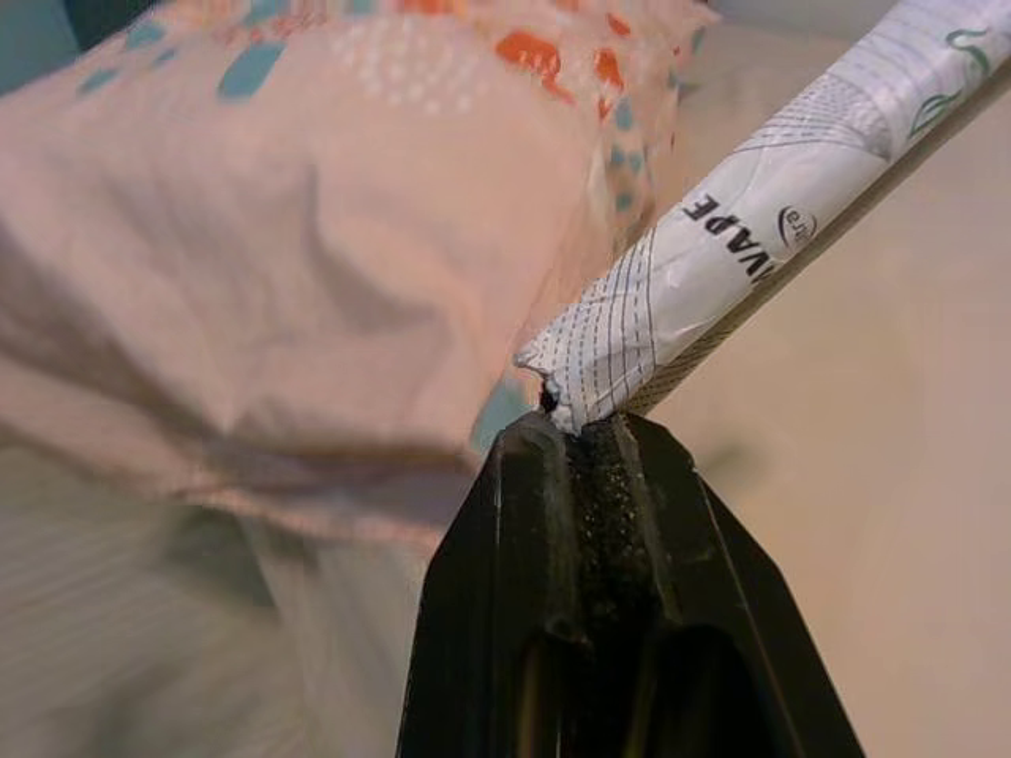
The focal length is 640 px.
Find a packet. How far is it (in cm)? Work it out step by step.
Position in the image: (759, 237)
Edge pixels: (731, 155), (819, 252)
Size in the image = sqrt((819 - 731)^2 + (252 - 155)^2) = 131 px
Actual size ≈ 1.9 cm
Depth = focal length * actual size / size in the image = 640 * 1.9 / 131 = 9.3 cm
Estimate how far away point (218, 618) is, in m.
0.810
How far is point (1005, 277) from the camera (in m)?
0.390
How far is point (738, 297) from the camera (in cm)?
8.9
